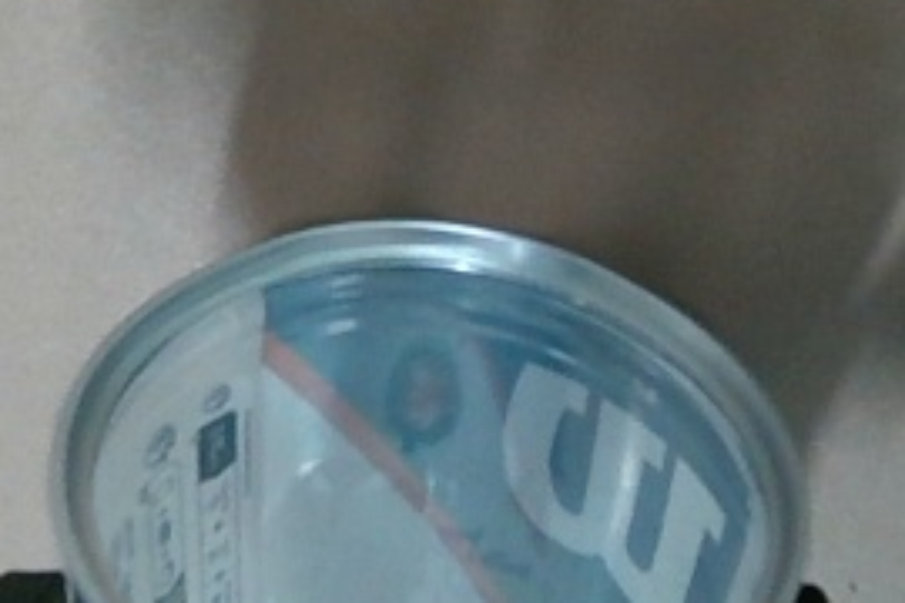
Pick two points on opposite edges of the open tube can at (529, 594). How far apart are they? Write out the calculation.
True size ~ 7.2 cm
Opposite edges: (72, 594), (796, 594)
Size in the image = 796 - 72 = 724 px
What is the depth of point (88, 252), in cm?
17.6
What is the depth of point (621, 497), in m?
0.157
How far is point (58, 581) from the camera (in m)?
0.152
